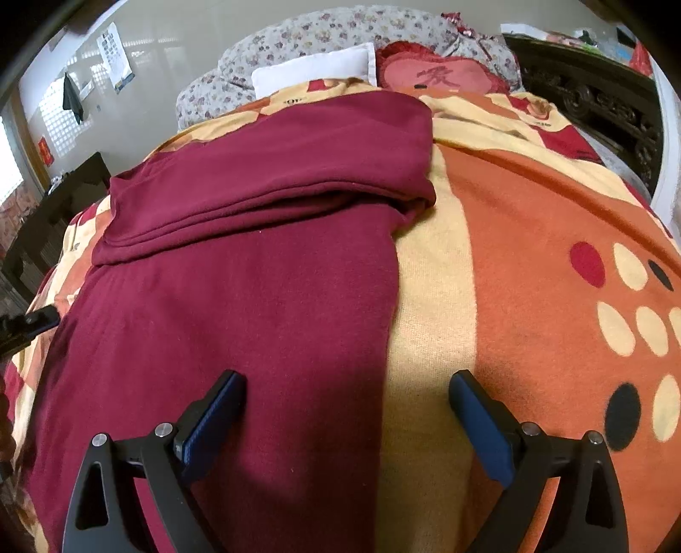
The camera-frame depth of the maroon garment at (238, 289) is one hundred thirty millimetres.
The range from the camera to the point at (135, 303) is one hundred forty-nine millimetres.
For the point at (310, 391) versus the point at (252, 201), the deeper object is the point at (252, 201).
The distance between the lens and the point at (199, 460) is sixty-three millimetres.
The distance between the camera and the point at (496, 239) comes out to one hundred thirty-three millimetres.
